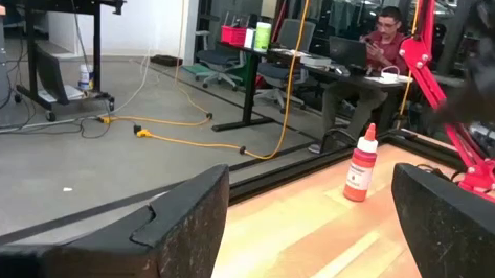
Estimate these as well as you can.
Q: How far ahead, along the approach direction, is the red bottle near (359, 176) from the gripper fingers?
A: 35.1 centimeters
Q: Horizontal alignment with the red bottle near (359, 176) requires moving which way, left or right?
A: right
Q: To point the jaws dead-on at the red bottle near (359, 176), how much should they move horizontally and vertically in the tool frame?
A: right by 10.3 centimeters, down by 19.2 centimeters
